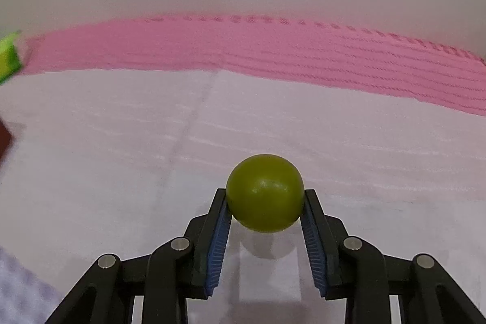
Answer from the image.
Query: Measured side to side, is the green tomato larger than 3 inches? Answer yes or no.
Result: No.
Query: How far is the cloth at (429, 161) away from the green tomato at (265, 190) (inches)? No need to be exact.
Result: 7 inches.
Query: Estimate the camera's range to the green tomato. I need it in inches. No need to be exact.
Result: 4 inches.
